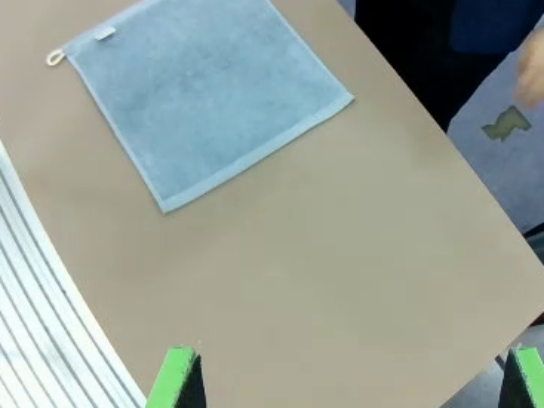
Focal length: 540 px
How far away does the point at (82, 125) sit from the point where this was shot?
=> 78.4 centimeters.
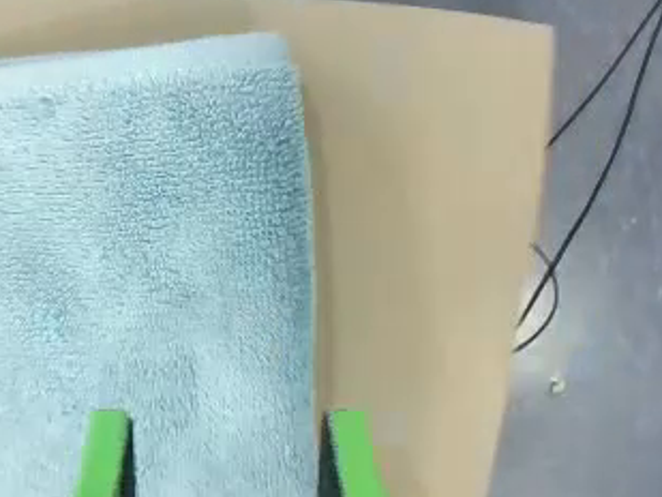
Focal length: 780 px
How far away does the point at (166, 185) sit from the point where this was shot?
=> 17.6 centimeters.
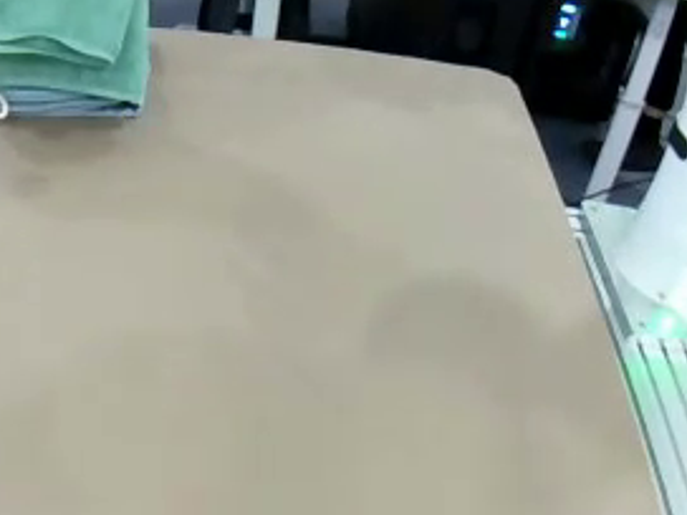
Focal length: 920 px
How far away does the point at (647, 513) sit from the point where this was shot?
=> 58.3 centimeters.
